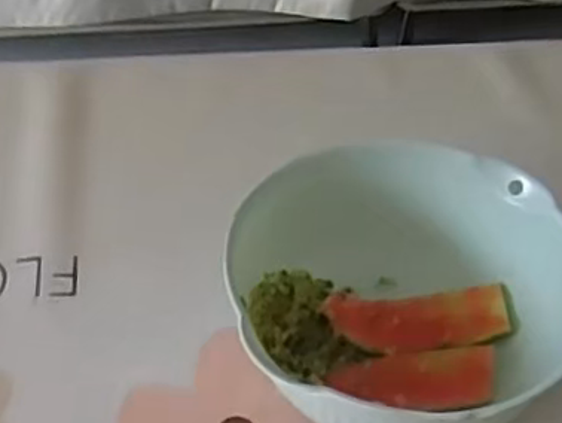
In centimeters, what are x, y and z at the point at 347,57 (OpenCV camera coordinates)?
(6.7, -15.5, 89.5)

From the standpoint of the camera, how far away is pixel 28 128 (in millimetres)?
774

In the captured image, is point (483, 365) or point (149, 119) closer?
point (483, 365)

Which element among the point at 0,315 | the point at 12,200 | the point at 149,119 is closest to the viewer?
the point at 0,315

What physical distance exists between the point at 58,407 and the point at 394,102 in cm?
45.6

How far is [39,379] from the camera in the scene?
60.0 cm

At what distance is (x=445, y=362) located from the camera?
0.595 meters

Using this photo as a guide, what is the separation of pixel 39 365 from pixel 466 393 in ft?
0.944

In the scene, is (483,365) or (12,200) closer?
(483,365)

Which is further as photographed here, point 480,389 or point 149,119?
point 149,119

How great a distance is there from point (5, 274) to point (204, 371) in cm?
17.6

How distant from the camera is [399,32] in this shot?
1616mm

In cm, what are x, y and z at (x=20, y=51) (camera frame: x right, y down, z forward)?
(-44.0, -26.9, 148.9)

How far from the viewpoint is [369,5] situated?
1.487 meters

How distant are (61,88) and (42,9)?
0.598 m

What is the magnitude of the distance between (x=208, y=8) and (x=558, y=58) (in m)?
0.705

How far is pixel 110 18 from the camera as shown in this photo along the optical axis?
1.377m

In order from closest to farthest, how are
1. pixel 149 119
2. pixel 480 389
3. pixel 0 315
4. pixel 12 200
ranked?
pixel 480 389 < pixel 0 315 < pixel 12 200 < pixel 149 119

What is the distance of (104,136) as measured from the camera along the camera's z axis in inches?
32.40

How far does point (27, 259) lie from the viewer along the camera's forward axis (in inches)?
26.66

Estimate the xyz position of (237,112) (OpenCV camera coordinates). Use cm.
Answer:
(-4.3, -9.7, 87.3)

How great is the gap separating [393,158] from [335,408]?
8.65 inches

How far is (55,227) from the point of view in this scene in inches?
27.49
